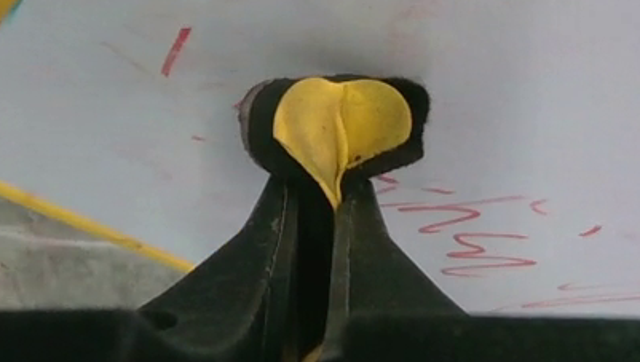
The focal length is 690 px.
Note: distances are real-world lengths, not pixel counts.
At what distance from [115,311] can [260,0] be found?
10.9cm

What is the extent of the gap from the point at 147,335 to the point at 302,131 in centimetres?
9.4

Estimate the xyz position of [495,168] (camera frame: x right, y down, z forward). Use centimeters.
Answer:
(4.5, -0.3, 17.6)

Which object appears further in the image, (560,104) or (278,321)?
(560,104)

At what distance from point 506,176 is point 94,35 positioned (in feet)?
0.35

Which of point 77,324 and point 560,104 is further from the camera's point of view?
point 560,104

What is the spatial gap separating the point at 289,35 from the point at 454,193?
0.07m

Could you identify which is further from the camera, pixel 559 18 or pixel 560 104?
pixel 560 104

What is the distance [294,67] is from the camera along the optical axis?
15.2 cm

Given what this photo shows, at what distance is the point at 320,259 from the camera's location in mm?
102

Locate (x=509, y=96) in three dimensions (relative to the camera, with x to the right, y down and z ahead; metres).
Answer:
(0.043, -0.019, 0.153)

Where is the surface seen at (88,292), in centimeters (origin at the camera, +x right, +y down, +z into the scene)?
(-8.4, 4.0, 26.1)

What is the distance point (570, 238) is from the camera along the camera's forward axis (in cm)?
19.9

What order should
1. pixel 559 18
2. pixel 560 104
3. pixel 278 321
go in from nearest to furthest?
pixel 278 321 → pixel 559 18 → pixel 560 104

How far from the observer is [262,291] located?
0.09m

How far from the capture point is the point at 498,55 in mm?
142

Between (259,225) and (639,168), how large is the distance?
0.355 ft

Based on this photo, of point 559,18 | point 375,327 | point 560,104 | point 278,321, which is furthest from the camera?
point 560,104

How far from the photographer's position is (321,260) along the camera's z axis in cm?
10.1

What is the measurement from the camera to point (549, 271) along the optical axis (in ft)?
0.70

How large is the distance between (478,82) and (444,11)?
22 millimetres

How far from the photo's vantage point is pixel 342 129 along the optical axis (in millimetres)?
133

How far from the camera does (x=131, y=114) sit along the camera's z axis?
0.559 ft
